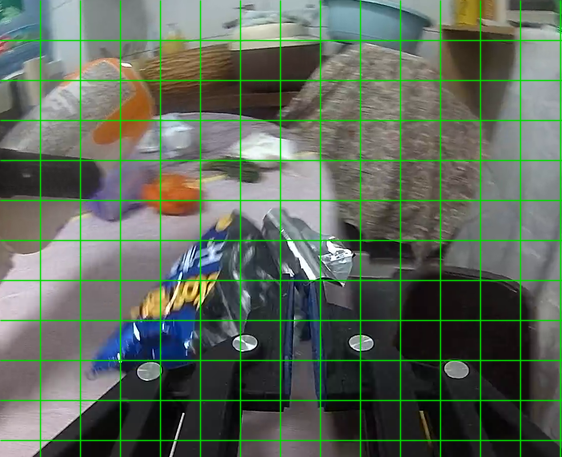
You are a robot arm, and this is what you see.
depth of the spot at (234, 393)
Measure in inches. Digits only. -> 2.5
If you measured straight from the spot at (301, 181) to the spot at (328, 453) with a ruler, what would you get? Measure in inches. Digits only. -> 10.7
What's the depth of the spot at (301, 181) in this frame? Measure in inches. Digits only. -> 13.4
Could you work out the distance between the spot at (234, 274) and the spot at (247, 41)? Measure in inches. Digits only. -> 29.5
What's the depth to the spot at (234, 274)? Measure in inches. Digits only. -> 5.3
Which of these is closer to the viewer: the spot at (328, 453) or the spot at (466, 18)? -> spot at (328, 453)
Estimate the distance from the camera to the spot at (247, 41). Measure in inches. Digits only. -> 27.2
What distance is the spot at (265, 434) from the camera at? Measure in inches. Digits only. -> 5.5
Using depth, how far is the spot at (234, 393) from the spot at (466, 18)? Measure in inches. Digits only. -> 44.8
